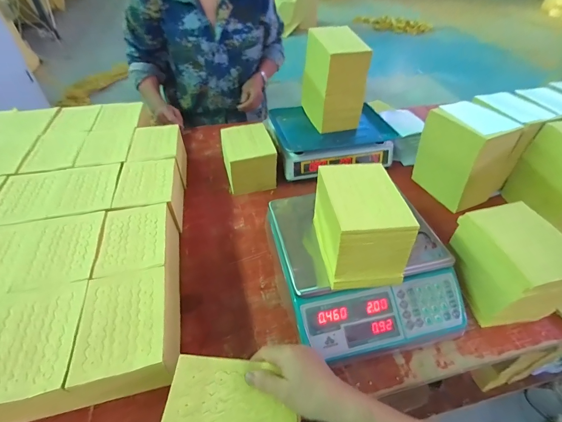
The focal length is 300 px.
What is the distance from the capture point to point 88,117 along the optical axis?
82.8cm

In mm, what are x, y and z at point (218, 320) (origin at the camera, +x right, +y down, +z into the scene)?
(-117, 203, 552)

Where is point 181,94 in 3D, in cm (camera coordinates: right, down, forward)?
(-36.2, -42.4, 108.1)

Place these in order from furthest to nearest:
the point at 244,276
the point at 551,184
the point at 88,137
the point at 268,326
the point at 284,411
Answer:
the point at 88,137, the point at 551,184, the point at 244,276, the point at 268,326, the point at 284,411

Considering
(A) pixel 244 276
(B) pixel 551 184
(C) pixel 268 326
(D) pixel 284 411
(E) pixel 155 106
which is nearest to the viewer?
(D) pixel 284 411

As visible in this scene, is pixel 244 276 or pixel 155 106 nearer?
pixel 244 276

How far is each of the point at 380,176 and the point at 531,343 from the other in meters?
0.400

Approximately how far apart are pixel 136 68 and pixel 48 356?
0.945 metres

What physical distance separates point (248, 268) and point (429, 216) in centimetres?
52.3

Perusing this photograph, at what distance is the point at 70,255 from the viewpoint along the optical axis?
1.687 ft

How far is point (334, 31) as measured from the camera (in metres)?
0.765

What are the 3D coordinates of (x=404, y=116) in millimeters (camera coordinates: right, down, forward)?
(379, -291, 912)

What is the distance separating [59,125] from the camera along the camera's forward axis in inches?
31.48

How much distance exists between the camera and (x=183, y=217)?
721 mm

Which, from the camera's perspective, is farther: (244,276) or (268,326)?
(244,276)

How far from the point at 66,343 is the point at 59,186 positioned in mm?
372

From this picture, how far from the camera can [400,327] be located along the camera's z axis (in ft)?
1.637

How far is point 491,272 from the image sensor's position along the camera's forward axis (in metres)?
0.514

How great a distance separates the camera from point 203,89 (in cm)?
103.1

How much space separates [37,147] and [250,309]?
658 millimetres

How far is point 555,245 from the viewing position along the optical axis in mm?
487

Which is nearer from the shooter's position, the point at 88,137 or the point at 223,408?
the point at 223,408

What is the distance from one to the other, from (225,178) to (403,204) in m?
0.521
